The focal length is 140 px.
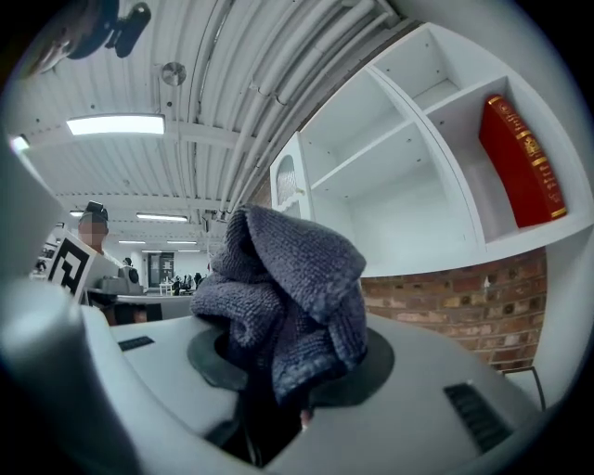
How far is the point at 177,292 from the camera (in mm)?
2045

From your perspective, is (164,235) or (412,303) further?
(164,235)

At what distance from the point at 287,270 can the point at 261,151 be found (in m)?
1.778

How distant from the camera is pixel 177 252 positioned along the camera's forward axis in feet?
11.259

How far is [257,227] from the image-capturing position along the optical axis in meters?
0.075

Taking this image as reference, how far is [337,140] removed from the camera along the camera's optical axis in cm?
61.5

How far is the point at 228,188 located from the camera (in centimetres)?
194.0

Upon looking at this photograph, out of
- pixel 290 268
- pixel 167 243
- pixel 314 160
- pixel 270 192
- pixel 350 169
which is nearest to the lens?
pixel 290 268

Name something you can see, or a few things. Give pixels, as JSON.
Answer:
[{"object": "bunched cloth", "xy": [283, 288]}]

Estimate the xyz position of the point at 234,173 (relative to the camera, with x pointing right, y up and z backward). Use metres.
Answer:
(-0.794, 0.789, -1.643)

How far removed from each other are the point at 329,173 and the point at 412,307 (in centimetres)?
61.0

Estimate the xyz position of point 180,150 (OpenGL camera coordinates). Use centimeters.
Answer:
(-150.7, 110.3, -135.9)

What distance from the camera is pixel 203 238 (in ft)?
10.888

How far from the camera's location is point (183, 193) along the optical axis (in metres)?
2.239

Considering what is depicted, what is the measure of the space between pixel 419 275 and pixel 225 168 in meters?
2.544

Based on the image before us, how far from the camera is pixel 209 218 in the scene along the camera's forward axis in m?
3.071

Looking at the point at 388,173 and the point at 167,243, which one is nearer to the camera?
the point at 388,173

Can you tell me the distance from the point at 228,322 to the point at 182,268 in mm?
4885
